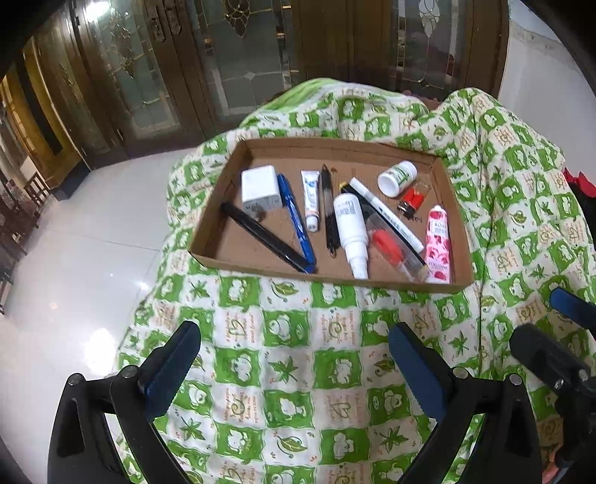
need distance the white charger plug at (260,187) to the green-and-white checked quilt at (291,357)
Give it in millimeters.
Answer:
Roughly 193 millimeters in a straight line.
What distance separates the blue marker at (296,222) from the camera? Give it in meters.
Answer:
It's 0.258 meters away.
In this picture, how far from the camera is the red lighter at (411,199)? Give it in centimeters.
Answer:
The depth is 26.1 centimeters.
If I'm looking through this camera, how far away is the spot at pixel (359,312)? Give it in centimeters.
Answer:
That's 21.4 centimeters.
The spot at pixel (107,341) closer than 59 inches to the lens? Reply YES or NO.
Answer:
YES.
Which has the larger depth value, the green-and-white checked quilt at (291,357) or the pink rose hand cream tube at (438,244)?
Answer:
The pink rose hand cream tube is further away.
